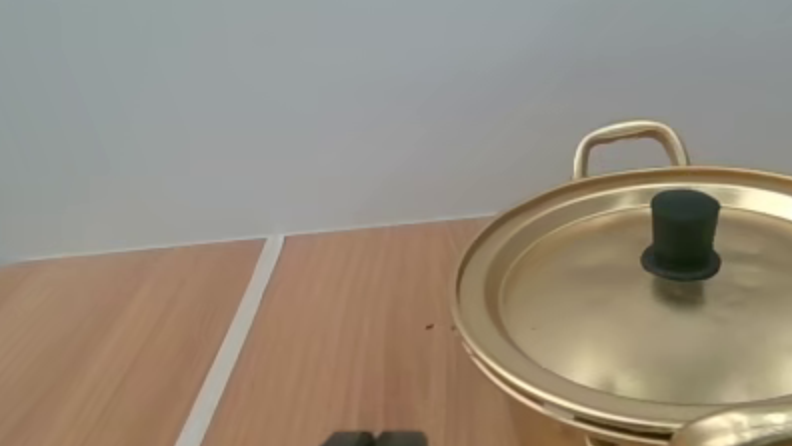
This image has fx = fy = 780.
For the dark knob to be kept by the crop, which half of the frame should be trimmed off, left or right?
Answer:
left
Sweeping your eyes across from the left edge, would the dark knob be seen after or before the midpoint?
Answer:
after
